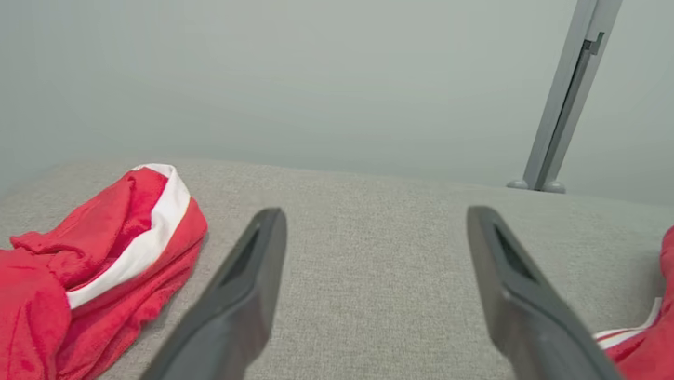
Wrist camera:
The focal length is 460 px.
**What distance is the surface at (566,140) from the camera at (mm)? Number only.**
751

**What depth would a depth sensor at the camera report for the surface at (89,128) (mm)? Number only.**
802

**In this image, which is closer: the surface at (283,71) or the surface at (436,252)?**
surface at (436,252)

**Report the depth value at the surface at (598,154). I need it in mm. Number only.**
758

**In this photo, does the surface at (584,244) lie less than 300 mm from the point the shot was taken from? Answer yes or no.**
No.

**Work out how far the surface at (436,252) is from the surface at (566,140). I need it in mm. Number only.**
518

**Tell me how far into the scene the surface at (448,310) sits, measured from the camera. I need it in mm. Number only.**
306

